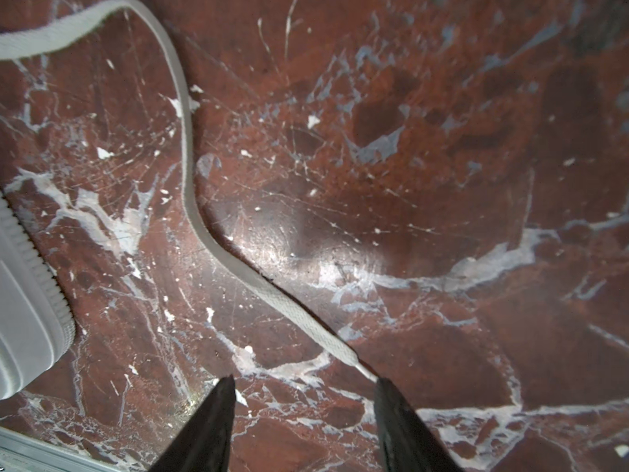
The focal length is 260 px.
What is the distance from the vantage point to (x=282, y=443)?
18.1 cm

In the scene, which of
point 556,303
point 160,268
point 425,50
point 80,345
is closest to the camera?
point 425,50

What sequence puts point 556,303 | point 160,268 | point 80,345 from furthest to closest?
point 80,345
point 160,268
point 556,303

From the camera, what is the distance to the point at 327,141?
10.0 centimetres

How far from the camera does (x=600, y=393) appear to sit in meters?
0.121

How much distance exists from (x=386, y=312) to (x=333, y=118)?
8.2 cm

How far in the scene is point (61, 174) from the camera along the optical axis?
0.416ft

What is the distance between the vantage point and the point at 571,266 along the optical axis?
0.102 meters

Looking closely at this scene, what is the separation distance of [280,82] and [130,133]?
7.1cm

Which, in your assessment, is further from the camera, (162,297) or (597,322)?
(162,297)

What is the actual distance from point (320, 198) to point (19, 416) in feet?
1.257

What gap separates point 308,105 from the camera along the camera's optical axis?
9.6 centimetres

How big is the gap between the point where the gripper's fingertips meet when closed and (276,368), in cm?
6.4

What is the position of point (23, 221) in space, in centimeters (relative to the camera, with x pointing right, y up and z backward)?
(-16.8, 0.8, -14.4)

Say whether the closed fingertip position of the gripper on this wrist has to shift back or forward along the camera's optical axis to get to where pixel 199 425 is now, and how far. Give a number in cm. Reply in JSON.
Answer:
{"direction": "back", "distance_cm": 2.5}

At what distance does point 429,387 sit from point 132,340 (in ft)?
0.592

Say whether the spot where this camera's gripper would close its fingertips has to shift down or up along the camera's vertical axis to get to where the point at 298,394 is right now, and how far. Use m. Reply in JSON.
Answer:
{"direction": "down", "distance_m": 0.038}

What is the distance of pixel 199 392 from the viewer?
0.578 feet

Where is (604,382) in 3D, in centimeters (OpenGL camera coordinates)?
(12.2, -5.8, -11.9)

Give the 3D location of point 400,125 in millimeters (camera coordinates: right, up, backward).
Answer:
(29, 36, -94)

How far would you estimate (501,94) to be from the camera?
86mm

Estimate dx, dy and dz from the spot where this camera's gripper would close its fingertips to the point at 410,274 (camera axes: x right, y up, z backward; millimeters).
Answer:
(46, 36, -21)

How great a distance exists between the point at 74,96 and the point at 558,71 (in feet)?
0.580

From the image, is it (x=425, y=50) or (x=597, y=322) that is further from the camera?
(x=597, y=322)

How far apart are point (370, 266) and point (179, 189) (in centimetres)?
9.2

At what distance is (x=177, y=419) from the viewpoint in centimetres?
19.5
